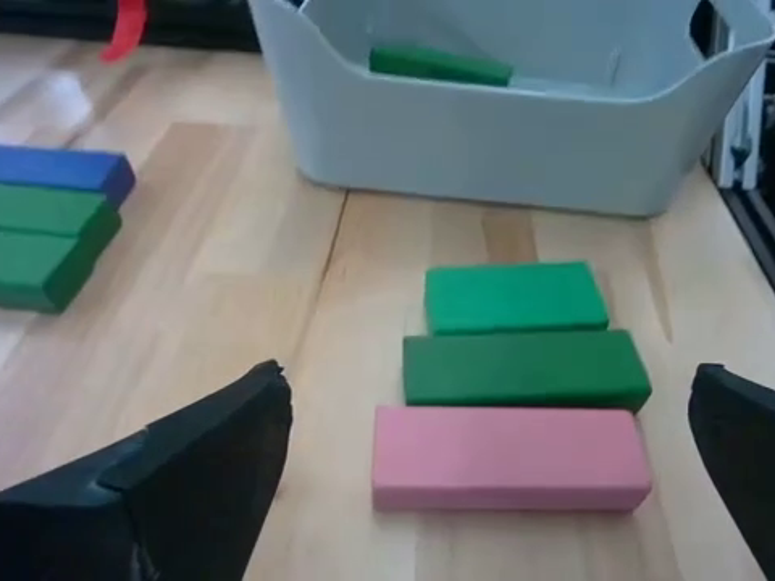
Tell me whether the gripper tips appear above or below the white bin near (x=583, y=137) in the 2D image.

Below.

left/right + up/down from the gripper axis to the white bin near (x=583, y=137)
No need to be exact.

0.04 m right; 0.04 m up.

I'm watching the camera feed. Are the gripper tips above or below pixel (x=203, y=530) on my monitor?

Above.

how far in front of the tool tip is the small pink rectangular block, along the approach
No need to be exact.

About 0.02 m.

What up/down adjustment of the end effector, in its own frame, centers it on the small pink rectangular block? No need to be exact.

0.03 m down.

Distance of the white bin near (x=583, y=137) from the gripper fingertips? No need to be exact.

About 0.13 m.

